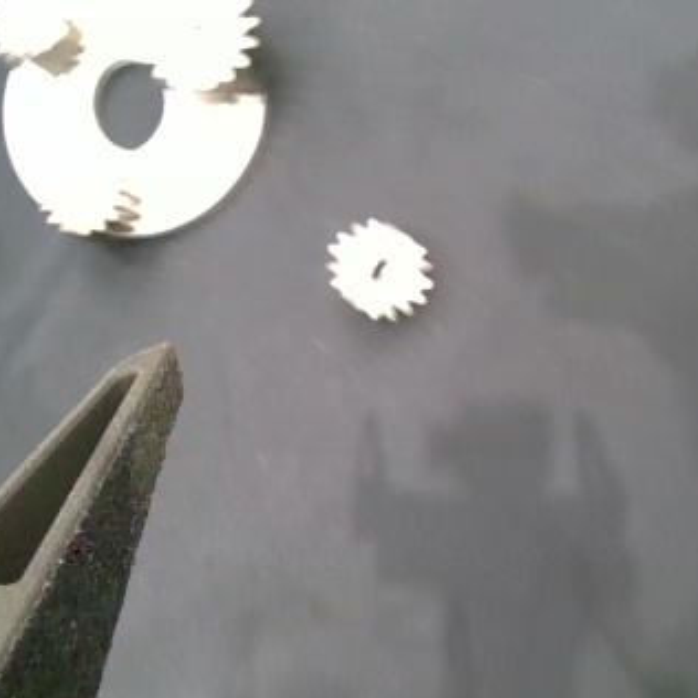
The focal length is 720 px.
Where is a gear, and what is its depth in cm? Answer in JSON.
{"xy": [381, 266], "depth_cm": 33.6}
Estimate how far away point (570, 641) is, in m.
0.350
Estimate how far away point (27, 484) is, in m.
0.091
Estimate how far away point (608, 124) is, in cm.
34.0
